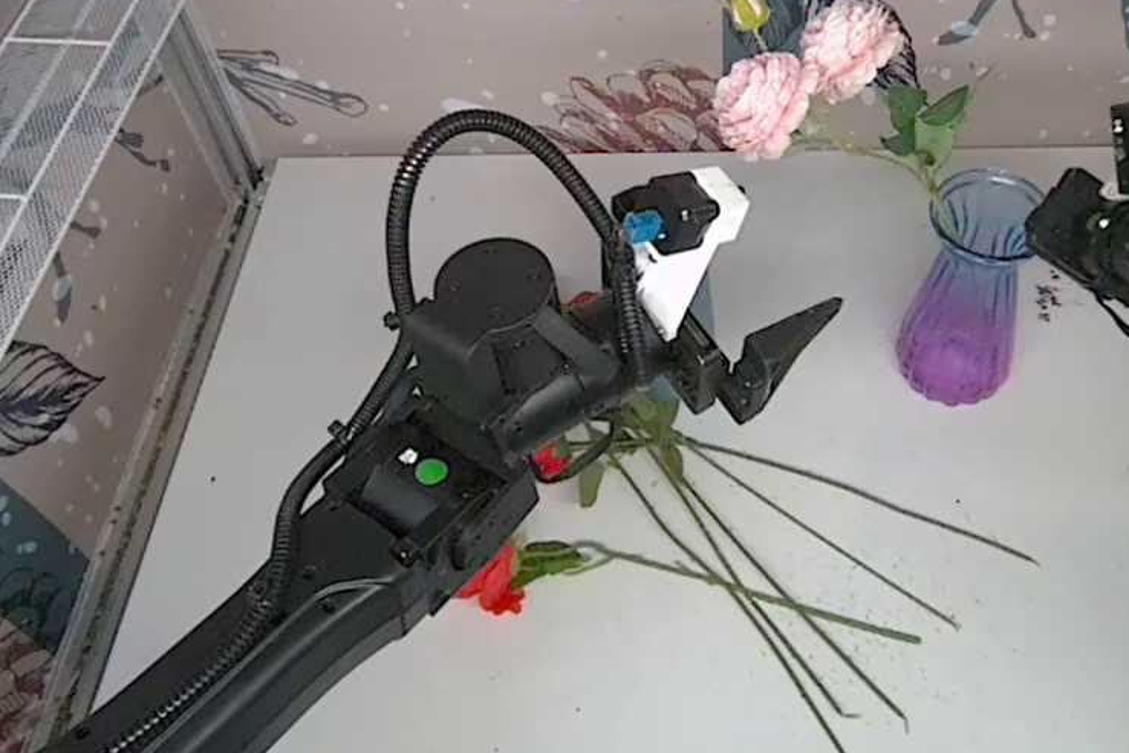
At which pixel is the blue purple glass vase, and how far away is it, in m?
(956, 335), 1.095 m
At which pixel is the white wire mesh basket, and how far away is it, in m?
(71, 32), 0.919 m
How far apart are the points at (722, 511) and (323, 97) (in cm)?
65.5
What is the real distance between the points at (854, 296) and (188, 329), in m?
0.70
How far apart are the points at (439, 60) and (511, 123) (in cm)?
73.6
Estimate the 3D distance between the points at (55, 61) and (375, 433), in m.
0.56
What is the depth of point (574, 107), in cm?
124.8
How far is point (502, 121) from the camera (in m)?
0.50
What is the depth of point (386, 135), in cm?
126.4
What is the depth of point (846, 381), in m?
1.05
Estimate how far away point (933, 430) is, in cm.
102.7
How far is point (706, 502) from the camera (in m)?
0.96
